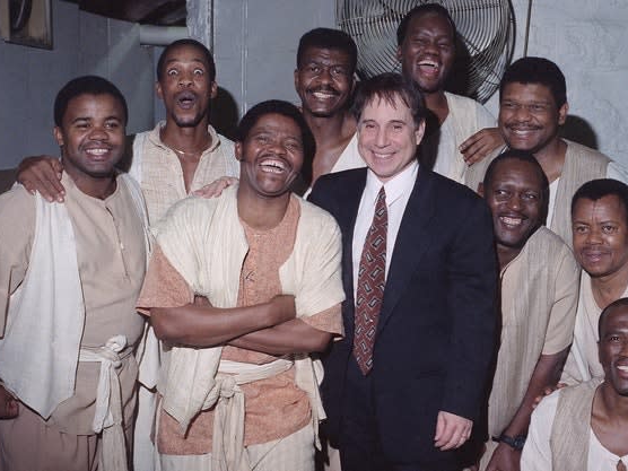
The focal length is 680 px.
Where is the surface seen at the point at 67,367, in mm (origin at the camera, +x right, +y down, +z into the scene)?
(-891, 477, 2480)

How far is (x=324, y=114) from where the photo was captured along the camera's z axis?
324 cm

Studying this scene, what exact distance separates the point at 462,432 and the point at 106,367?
131 cm

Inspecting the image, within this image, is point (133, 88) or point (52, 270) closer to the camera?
point (52, 270)

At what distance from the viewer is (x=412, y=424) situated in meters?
2.38

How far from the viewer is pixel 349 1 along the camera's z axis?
4102 mm

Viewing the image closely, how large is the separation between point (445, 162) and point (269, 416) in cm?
160

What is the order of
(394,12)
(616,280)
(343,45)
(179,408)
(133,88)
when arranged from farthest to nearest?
(133,88), (394,12), (343,45), (616,280), (179,408)

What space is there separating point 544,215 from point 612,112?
217 centimetres

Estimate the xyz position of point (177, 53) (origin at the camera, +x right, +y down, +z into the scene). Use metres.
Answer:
(-0.61, -0.82, 3.09)

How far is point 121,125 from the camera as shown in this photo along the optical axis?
2.63 m

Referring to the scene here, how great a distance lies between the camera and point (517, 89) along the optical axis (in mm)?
3081

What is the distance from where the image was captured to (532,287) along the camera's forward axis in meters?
2.70

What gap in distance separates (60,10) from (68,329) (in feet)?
15.4

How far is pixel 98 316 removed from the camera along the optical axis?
8.29ft

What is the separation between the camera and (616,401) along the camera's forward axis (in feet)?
8.14

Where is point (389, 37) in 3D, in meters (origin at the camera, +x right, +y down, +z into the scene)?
(0.44, -1.17, 4.01)

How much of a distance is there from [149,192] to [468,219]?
143 centimetres

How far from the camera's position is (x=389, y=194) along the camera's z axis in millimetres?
2453

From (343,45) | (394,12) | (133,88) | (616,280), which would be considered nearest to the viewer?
(616,280)

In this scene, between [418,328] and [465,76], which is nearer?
[418,328]

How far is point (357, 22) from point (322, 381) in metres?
2.39
